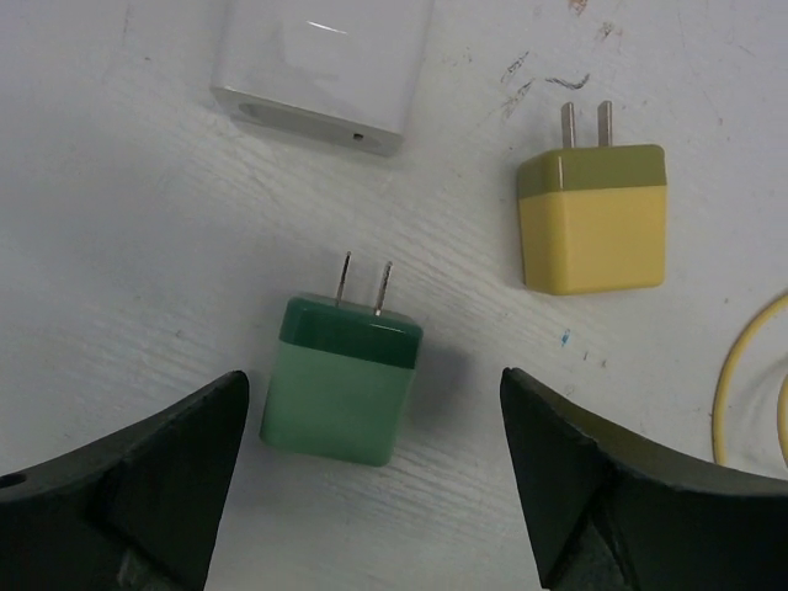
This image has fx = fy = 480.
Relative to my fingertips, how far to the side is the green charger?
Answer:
Left 0.7 centimetres
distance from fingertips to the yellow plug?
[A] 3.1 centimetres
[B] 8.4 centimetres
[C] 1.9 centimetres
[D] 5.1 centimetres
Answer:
B
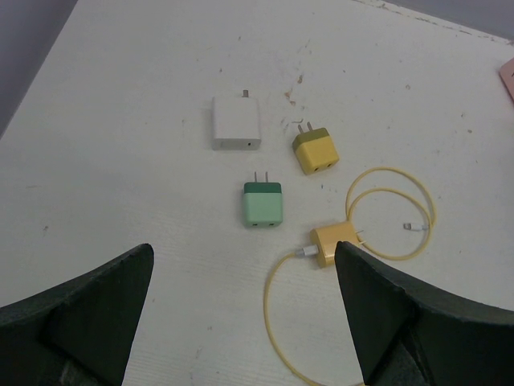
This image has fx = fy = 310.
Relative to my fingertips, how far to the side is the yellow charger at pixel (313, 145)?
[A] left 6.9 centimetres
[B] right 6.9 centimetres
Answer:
B
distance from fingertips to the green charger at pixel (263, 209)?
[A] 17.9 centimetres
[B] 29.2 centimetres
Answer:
A
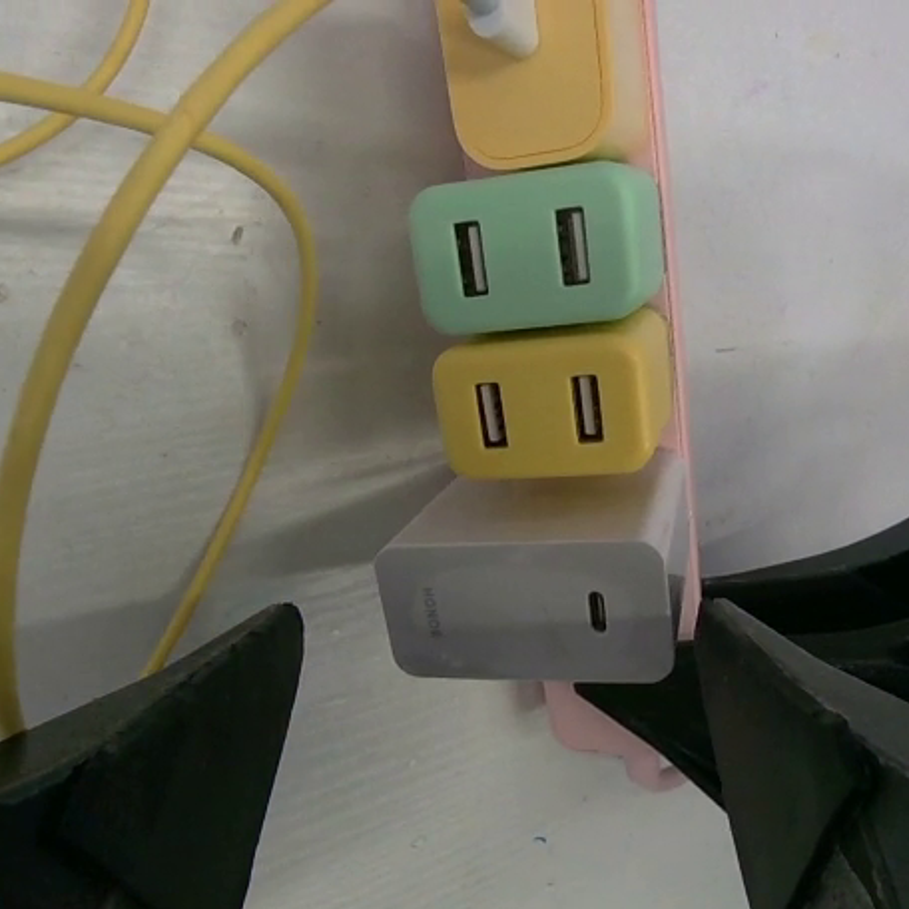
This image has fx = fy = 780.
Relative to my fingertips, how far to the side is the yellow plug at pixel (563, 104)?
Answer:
Right 1.2 centimetres
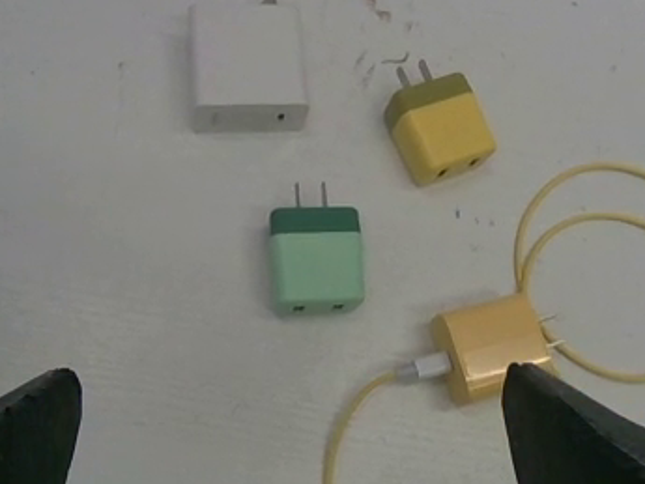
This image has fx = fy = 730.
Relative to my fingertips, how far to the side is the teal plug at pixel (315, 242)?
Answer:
Right 0.1 centimetres
